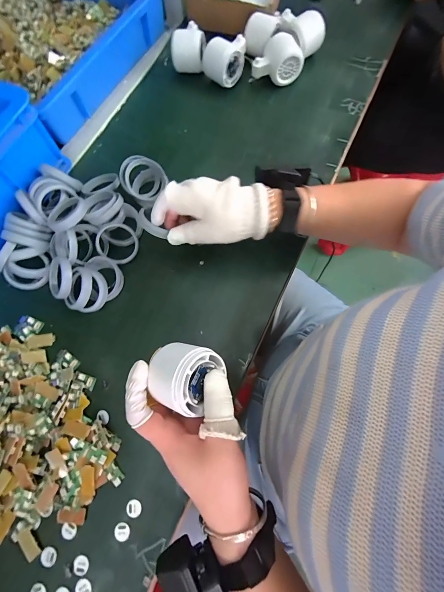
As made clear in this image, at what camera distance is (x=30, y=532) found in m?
0.31

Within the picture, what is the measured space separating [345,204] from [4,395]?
0.49m

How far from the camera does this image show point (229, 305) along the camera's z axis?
1.247 ft

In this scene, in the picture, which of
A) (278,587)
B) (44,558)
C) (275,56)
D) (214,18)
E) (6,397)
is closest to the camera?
(278,587)

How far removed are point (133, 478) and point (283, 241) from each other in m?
0.35

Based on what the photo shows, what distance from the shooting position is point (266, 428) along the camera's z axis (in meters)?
0.38

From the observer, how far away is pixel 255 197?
1.029 ft

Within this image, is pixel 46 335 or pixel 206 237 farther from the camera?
pixel 46 335

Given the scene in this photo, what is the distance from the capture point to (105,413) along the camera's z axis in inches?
13.35

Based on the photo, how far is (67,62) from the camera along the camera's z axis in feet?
1.58

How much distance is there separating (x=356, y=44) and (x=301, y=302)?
515mm

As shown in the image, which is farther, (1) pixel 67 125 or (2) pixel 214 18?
(2) pixel 214 18

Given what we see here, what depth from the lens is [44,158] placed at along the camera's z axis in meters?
0.42

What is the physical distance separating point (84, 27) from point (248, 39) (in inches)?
13.08

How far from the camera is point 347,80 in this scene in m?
0.50

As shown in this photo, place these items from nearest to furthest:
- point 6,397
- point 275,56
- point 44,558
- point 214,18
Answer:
point 44,558 < point 6,397 < point 275,56 < point 214,18

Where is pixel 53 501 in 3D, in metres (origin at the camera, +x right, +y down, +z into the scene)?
(-0.195, 0.238, 0.315)

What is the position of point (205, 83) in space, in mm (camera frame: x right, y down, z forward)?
(-31, -399, 511)

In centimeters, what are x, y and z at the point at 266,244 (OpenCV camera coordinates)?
(6.2, -7.1, 37.8)

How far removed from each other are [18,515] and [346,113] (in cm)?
74.6

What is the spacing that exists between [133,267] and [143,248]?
0.03 meters

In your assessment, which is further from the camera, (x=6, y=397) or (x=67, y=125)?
(x=67, y=125)

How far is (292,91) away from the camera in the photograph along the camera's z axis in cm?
50.5
